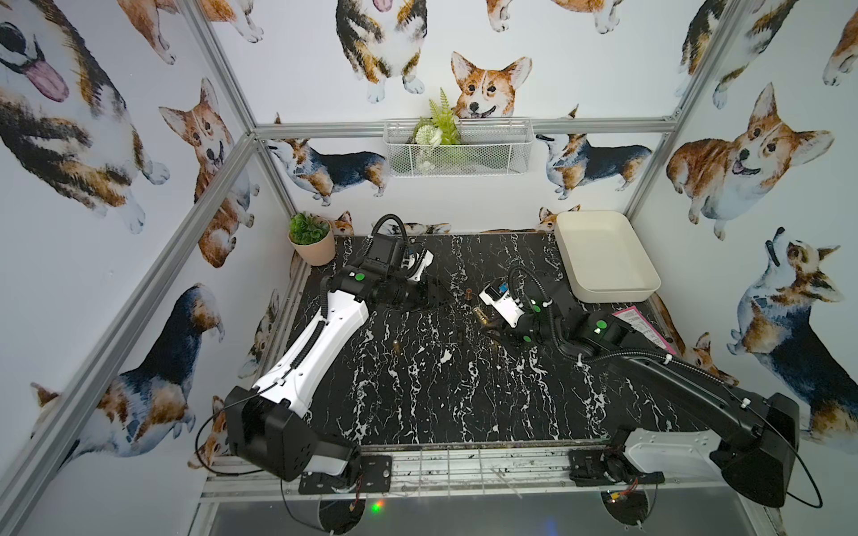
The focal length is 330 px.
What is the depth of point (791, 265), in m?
0.67
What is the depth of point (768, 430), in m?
0.40
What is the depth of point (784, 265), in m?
0.68
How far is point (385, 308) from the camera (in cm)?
104.3
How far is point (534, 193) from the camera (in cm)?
114.1
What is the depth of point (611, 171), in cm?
109.1
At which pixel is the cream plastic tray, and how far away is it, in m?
(611, 274), 0.769 m
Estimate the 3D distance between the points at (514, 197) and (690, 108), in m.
0.53
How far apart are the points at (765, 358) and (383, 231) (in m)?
1.14
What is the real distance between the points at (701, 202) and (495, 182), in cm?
57.9
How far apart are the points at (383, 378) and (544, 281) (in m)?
0.55
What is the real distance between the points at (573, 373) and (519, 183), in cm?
61.3
